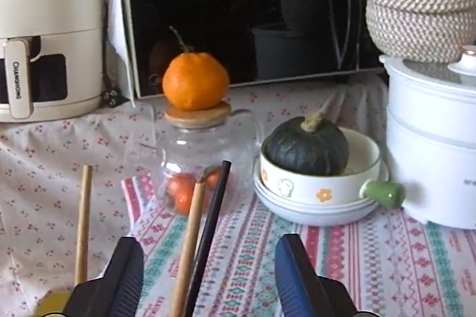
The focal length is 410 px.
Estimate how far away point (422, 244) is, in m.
0.41
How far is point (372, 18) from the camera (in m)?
0.50
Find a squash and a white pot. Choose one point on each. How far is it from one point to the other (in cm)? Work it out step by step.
Squash: at (310, 144), depth ≈ 45.7 cm
White pot: at (456, 186), depth ≈ 39.4 cm
Gap in the image plane ≈ 16.7 cm
Depth gap = 45.7 − 39.4 = 6.3 cm
Straight-line distance = √(gap in the image plane² + depth gap²) = √(16.7² + 6.3²) = 17.8 cm
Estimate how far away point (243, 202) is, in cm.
53.7
